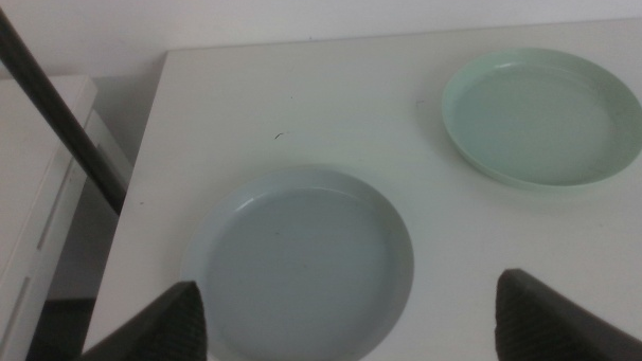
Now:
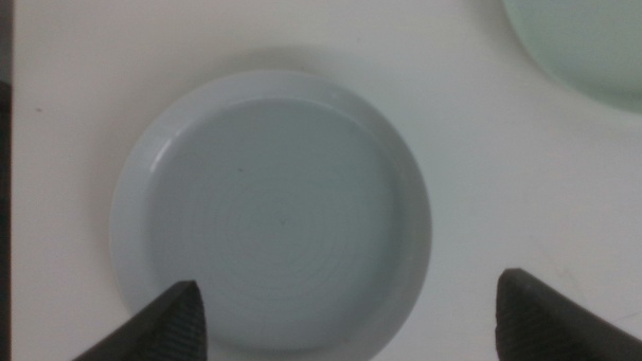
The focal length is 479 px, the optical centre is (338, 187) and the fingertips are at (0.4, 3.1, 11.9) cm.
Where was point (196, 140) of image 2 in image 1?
[247, 216]
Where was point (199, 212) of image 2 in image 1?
[245, 262]
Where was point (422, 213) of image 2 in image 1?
[406, 254]
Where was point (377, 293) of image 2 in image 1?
[375, 315]
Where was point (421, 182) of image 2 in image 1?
[404, 232]
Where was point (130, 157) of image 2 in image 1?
[201, 223]
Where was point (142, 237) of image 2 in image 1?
[202, 276]
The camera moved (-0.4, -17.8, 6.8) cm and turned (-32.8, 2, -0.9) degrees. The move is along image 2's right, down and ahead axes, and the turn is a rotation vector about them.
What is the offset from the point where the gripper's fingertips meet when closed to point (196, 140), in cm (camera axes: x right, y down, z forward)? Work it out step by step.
Same point in image 1: (247, 216)
Lens distortion: small
Without the rotation = (247, 216) rotated by (32.8, -2, 0.9) degrees = (216, -85)
Parallax in y = -85 − 140 = -225 px
Pixels from centre = -85 − 187 = -272 px
Depth = (focal length × move down − pixels from centre × move ahead) / parallax = (479 × (-17.8) − (-272) × 6.8) / (-225) = (-8526.2 − (-1849.6)) / (-225) = -6676.6 / (-225) = 29.7 cm
Right of the camera = (x − centre x) × depth / focal length = (196 − 338) × 29.7 / 479 = -8.8 cm
Down from the camera = (y − centre y) × depth / focal length = (140 − 187) × 29.7 / 479 = -2.9 cm
From the fingertips = (right, down, depth) − fingertips = (-8.8, -2.9, 29.7) − (0.4, 3.1, 11.9) = (-9.2, -6.0, 17.8) cm
Between the fingers? no
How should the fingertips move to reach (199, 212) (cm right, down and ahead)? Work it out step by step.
Same point in image 1: (245, 262)
Lens distortion: small
Without the rotation = (245, 262) rotated by (32.8, -2, 0.9) degrees = (220, -28)
Parallax in y = -28 − 212 = -240 px
Pixels from centre = -28 − 187 = -215 px
Depth = (focal length × move down − pixels from centre × move ahead) / parallax = (479 × (-17.8) − (-215) × 6.8) / (-240) = (-8526.2 − (-1462)) / (-240) = -7064.2 / (-240) = 29.4 cm
Right of the camera = (x − centre x) × depth / focal length = (199 − 338) × 29.4 / 479 = -8.5 cm
Down from the camera = (y − centre y) × depth / focal length = (212 − 187) × 29.4 / 479 = 1.5 cm
From the fingertips = (right, down, depth) − fingertips = (-8.5, 1.5, 29.4) − (0.4, 3.1, 11.9) = (-8.9, -1.6, 17.5) cm
Between the fingers? no
